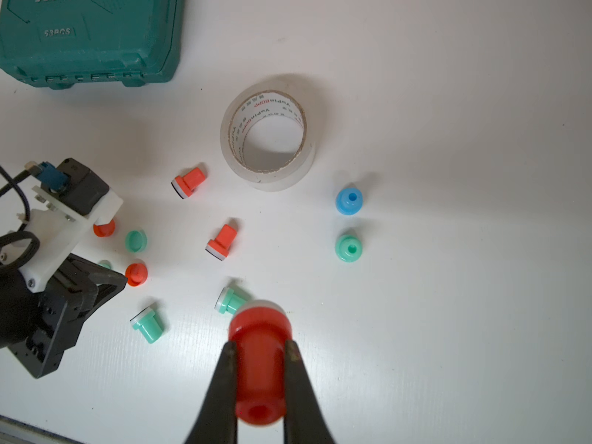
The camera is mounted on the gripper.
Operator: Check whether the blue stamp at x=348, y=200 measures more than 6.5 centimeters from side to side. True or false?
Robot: False.
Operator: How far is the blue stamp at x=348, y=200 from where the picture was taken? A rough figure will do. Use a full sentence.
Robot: Measured from the camera, the blue stamp at x=348, y=200 is 24 centimeters away.
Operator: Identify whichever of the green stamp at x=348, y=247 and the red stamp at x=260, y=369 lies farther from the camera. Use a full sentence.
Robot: For the green stamp at x=348, y=247 versus the red stamp at x=260, y=369, the deeper object is the green stamp.
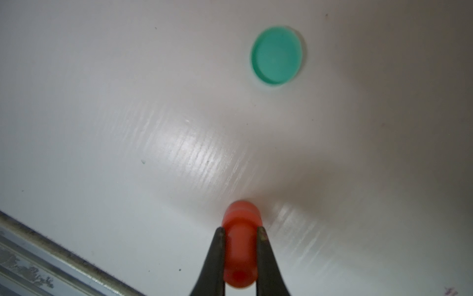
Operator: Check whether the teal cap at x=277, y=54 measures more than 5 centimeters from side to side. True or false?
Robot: False.
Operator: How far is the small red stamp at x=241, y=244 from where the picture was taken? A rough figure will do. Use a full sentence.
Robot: Measured from the camera, the small red stamp at x=241, y=244 is 8 centimeters away.
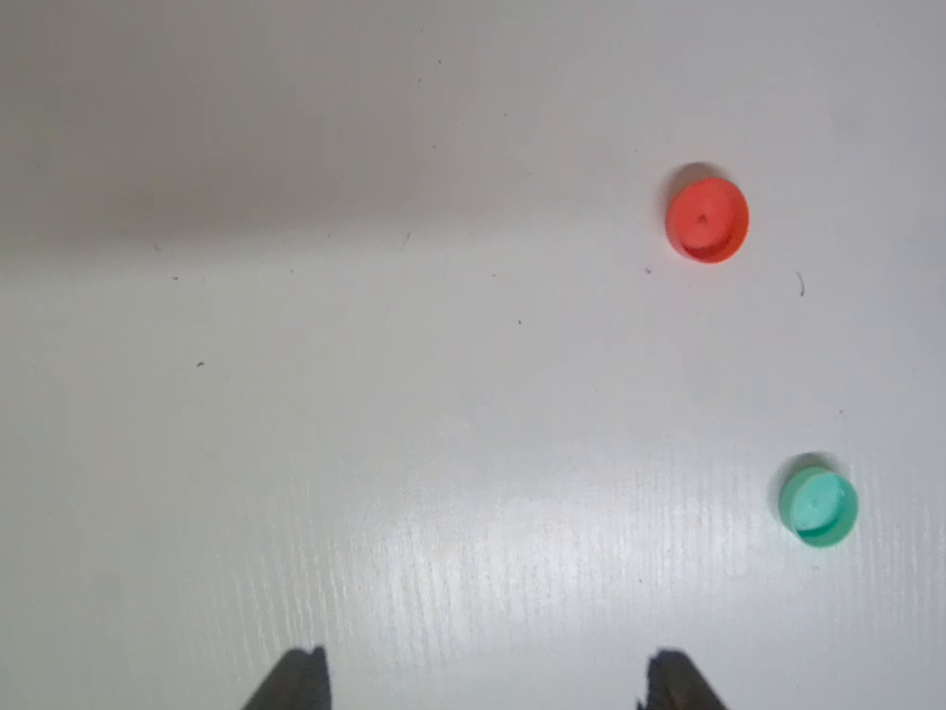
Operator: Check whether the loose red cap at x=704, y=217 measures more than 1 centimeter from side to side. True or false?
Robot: True.
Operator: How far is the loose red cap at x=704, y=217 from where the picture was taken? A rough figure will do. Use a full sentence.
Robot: Measured from the camera, the loose red cap at x=704, y=217 is 22 centimeters away.
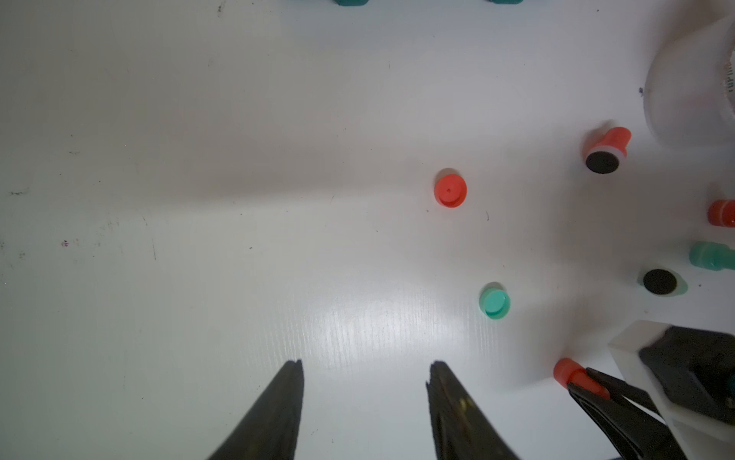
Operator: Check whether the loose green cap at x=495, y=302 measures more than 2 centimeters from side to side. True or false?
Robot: True.
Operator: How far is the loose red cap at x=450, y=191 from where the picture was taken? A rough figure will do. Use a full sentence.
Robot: Measured from the camera, the loose red cap at x=450, y=191 is 22 centimeters away.
